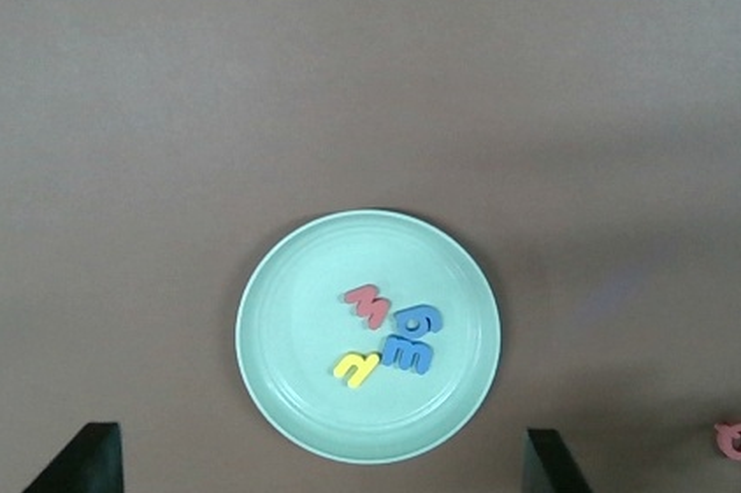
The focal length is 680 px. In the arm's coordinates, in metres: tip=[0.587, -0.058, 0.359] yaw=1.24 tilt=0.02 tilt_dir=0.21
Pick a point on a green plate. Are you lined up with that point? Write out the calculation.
Green plate: at (425, 386)
Going straight down, the gripper lands at: (349, 238)
Gap right in the picture ≈ 0.058 m
Gap up in the picture ≈ -0.121 m
Picture right, in the arm's axes = (cos(yaw), sin(yaw)) = (cos(1.24), sin(1.24)) = (0.325, 0.946)
Picture up, in the arm's axes = (-sin(yaw), cos(yaw)) = (-0.946, 0.325)
Move = gap right · picture right + gap up · picture up = 0.058 · (0.325, 0.946) + (-0.121) · (-0.946, 0.325) = (0.133, 0.016) m
Target = tip + move = (0.587, -0.058) + (0.133, 0.016) = (0.720, -0.042) m
Length of the move = √(0.133² + 0.016²) = 0.134 m
Lined up (within 0.02 m)? 0.134 ≥ 0.02, so no
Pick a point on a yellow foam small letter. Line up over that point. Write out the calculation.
Yellow foam small letter: at (355, 364)
Going straight down, the gripper lands at: (349, 238)
Gap right in the picture ≈ 0.002 m
Gap up in the picture ≈ -0.100 m
Picture right, in the arm's axes = (cos(yaw), sin(yaw)) = (cos(1.24), sin(1.24)) = (0.325, 0.946)
Picture up, in the arm's axes = (-sin(yaw), cos(yaw)) = (-0.946, 0.325)
Move = gap right · picture right + gap up · picture up = 0.002 · (0.325, 0.946) + (-0.100) · (-0.946, 0.325) = (0.095, -0.031) m
Target = tip + move = (0.587, -0.058) + (0.095, -0.031) = (0.682, -0.089) m
Length of the move = √(0.095² + (-0.031)²) = 0.100 m
Lined up before moving (within 0.02 m)? 0.100 ≥ 0.02, so no
